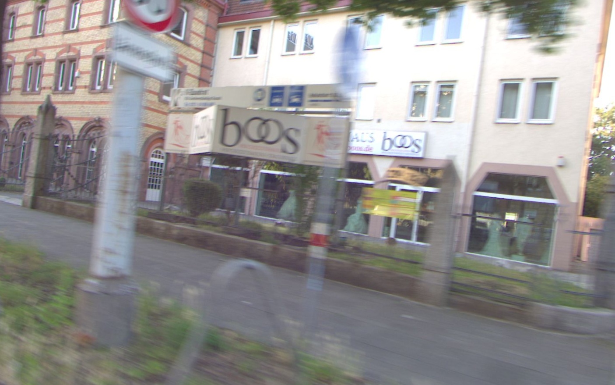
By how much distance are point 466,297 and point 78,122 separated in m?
22.0

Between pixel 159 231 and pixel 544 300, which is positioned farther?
pixel 159 231

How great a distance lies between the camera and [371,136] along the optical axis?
1861cm

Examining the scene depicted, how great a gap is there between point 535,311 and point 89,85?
22591mm

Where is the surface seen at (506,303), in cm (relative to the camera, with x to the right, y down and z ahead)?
(268, 144, 573)

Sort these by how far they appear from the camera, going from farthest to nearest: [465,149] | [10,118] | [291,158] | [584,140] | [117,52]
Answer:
[10,118]
[465,149]
[584,140]
[291,158]
[117,52]

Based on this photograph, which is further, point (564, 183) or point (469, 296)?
point (564, 183)

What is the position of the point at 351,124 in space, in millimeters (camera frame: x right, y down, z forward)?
(913, -1334, 8838)

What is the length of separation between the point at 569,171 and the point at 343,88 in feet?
46.5

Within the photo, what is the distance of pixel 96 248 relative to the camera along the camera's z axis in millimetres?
7727

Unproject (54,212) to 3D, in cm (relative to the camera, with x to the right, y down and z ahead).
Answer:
(-677, 54, 1171)

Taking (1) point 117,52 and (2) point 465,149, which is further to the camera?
(2) point 465,149

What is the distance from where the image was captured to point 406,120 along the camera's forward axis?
59.2ft

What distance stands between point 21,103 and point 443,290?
91.2 feet

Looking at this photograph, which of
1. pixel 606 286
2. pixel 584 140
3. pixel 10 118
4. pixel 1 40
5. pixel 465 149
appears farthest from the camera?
pixel 10 118

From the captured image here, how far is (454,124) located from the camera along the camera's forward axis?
16957mm

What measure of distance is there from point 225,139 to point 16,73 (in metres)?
23.6

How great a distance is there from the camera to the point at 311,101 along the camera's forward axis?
9.36 metres

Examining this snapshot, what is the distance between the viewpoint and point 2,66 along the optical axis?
5.44 meters

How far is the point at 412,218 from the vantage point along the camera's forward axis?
6479 mm

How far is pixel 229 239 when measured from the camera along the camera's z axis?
832cm

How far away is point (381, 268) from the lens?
21.9 feet

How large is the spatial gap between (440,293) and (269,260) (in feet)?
10.1
